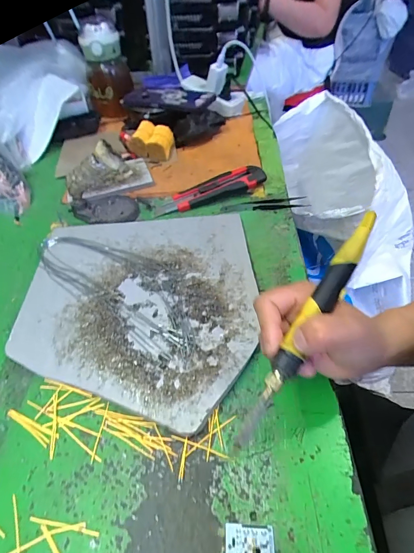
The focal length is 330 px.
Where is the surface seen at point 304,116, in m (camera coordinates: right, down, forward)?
(0.255, -0.419, 0.879)

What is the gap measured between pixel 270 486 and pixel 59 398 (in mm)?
191

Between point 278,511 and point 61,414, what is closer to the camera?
point 278,511

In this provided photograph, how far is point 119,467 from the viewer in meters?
0.26

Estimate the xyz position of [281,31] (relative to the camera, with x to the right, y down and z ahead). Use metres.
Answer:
(0.346, -1.138, 1.554)

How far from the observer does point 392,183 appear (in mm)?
695

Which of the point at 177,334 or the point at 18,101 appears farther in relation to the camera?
the point at 18,101

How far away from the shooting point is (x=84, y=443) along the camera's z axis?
273mm

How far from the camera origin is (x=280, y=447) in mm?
264

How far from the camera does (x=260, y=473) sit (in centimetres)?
25.2

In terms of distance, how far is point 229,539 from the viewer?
225mm

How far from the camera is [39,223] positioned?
48.0cm

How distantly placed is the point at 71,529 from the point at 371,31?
2.43m

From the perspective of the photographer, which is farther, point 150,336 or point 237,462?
point 150,336

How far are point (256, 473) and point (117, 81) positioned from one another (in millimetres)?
754

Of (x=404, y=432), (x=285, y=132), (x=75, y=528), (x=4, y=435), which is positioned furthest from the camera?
(x=285, y=132)

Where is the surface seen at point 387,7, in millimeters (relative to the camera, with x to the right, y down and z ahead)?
(996, -1483, 1852)

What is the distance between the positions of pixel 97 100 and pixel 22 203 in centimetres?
29.8

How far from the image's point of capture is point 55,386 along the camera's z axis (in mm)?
307

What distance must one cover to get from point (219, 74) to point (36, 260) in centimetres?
52.8

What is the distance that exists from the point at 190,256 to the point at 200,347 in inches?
5.00

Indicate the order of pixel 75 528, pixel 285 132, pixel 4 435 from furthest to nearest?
pixel 285 132 > pixel 4 435 > pixel 75 528

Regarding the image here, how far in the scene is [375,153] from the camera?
0.69 meters
